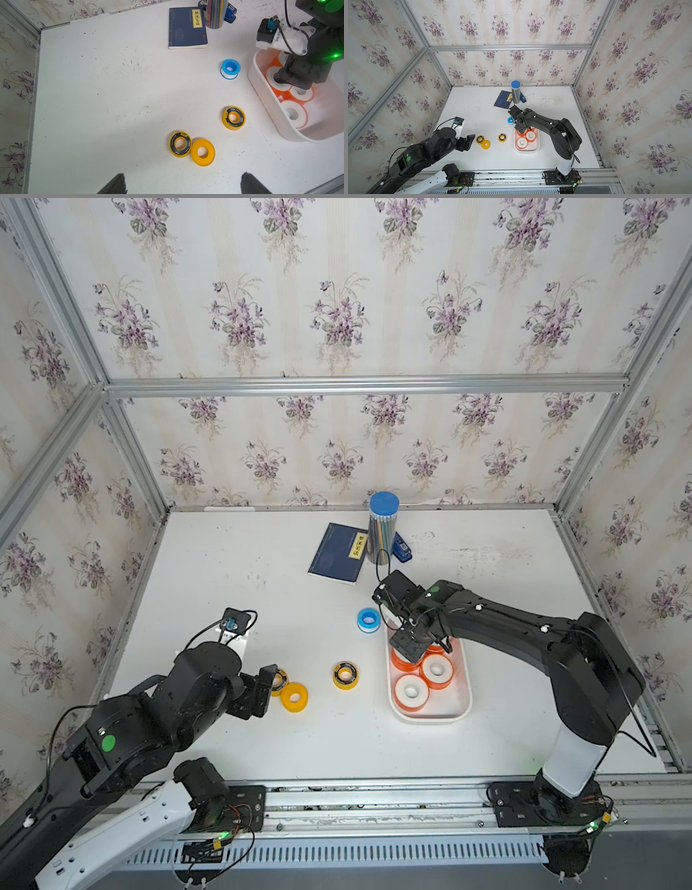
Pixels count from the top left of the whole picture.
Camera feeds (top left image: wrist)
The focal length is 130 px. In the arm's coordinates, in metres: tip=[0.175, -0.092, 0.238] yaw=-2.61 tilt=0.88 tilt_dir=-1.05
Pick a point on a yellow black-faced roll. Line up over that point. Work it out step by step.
Yellow black-faced roll: at (180, 144)
Spot straight below the gripper: (186, 171)
Error right in the image ≈ -0.015 m
Error up in the image ≈ 0.057 m
Image right, in the arm's axes = (cos(yaw), sin(yaw)) = (cos(-2.61), sin(-2.61)) = (-0.862, -0.507)
Image up, in the arm's axes = (-sin(yaw), cos(yaw)) = (0.507, -0.862)
Move = error right · image right + error up · image up = -0.015 · (-0.862, -0.507) + 0.057 · (0.507, -0.862) = (0.042, -0.042) m
Target = tip + move = (0.175, -0.092) + (0.042, -0.042) = (0.217, -0.134) m
Length of the move = √(0.042² + (-0.042)²) = 0.059 m
Lined up to begin with (within 0.02 m)? 0.059 ≥ 0.02, so no
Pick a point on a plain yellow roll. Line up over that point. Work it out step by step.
Plain yellow roll: at (202, 152)
Spot straight below the gripper: (186, 171)
Error right in the image ≈ 0.040 m
Error up in the image ≈ 0.040 m
Image right, in the arm's axes = (cos(yaw), sin(yaw)) = (cos(-2.61), sin(-2.61)) = (-0.862, -0.507)
Image up, in the arm's axes = (-sin(yaw), cos(yaw)) = (0.507, -0.862)
Move = error right · image right + error up · image up = 0.040 · (-0.862, -0.507) + 0.040 · (0.507, -0.862) = (-0.014, -0.055) m
Target = tip + move = (0.175, -0.092) + (-0.014, -0.055) = (0.161, -0.147) m
Length of the move = √((-0.014)² + (-0.055)²) = 0.057 m
Lined up to begin with (within 0.02 m)? 0.057 ≥ 0.02, so no
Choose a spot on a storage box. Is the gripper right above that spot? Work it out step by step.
Storage box: at (265, 105)
Spot straight below the gripper: (186, 171)
Error right in the image ≈ 0.210 m
Error up in the image ≈ 0.150 m
Image right, in the arm's axes = (cos(yaw), sin(yaw)) = (cos(-2.61), sin(-2.61)) = (-0.862, -0.507)
Image up, in the arm's axes = (-sin(yaw), cos(yaw)) = (0.507, -0.862)
Move = error right · image right + error up · image up = 0.210 · (-0.862, -0.507) + 0.150 · (0.507, -0.862) = (-0.105, -0.236) m
Target = tip + move = (0.175, -0.092) + (-0.105, -0.236) = (0.070, -0.328) m
Length of the move = √((-0.105)² + (-0.236)²) = 0.258 m
Lined up (within 0.02 m)? 0.258 ≥ 0.02, so no
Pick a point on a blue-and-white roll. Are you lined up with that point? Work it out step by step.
Blue-and-white roll: at (230, 68)
Spot straight below the gripper: (186, 171)
Error right in the image ≈ 0.136 m
Error up in the image ≈ 0.271 m
Image right, in the arm's axes = (cos(yaw), sin(yaw)) = (cos(-2.61), sin(-2.61)) = (-0.862, -0.507)
Image up, in the arm's axes = (-sin(yaw), cos(yaw)) = (0.507, -0.862)
Move = error right · image right + error up · image up = 0.136 · (-0.862, -0.507) + 0.271 · (0.507, -0.862) = (0.020, -0.303) m
Target = tip + move = (0.175, -0.092) + (0.020, -0.303) = (0.195, -0.395) m
Length of the move = √(0.020² + (-0.303)²) = 0.304 m
Lined up (within 0.02 m)? 0.304 ≥ 0.02, so no
